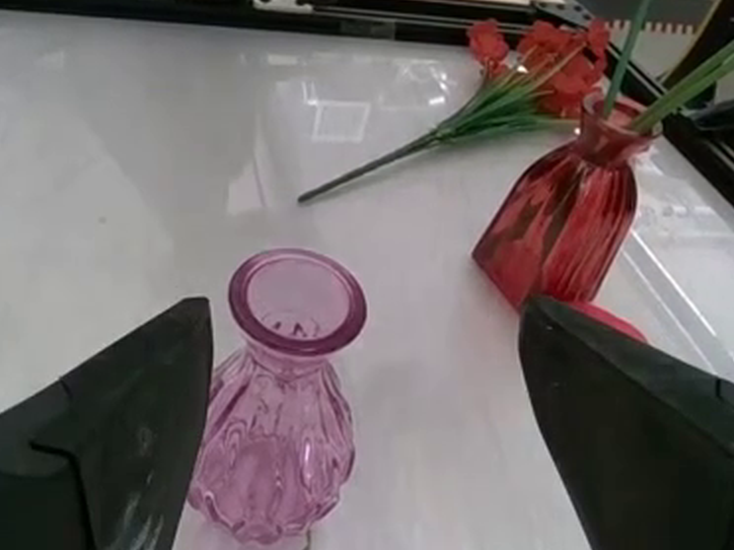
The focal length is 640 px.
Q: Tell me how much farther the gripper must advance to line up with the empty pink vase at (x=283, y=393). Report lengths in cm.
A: 5.8cm in the pointing direction.
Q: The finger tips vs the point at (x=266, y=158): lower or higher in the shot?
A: In the shot, the finger tips appear lower than the point at (x=266, y=158).
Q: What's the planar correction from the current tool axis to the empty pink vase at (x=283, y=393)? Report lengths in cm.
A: The in-plane displacement from the gripper axis to the empty pink vase at (x=283, y=393) amounts to 1.8cm left and 5.6cm down.
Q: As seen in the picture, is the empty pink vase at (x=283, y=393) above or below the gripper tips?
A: In the picture, the empty pink vase at (x=283, y=393) is below the gripper tips.
